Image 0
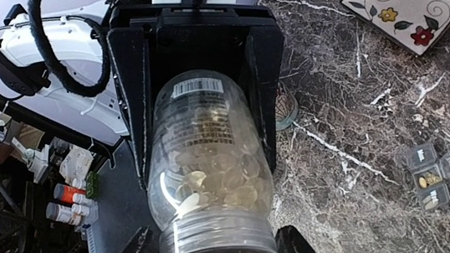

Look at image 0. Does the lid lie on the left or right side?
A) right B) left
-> A) right
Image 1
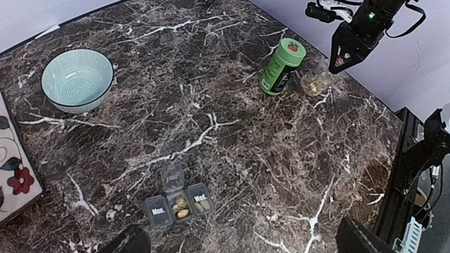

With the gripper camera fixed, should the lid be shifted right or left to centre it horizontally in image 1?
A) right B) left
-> A) right
